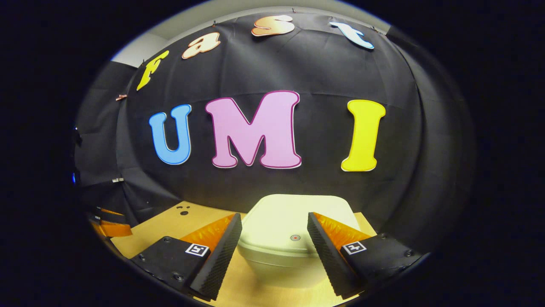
I'm checking: pixel [342, 235] further than 200 mm from the camera? Reply YES or NO.
Answer: NO
Which one is more in the foreground, pixel [360, 96] or pixel [267, 187]?
Answer: Pixel [360, 96]
Given pixel [170, 204] and the bin lid at [294, 217], return the one closer to the camera.
Answer: The bin lid at [294, 217]
need distance pixel [258, 106] to the bin lid at [294, 217]
Answer in mm. A rough figure will do.
Answer: About 383 mm
How far does pixel [274, 108] lie from the point of view of this shot? Answer in mm. A rough figure will do.
Answer: About 414 mm
How distant is pixel [267, 187] from pixel [170, 204]? Answer in mm. A rough figure will do.
Answer: About 732 mm
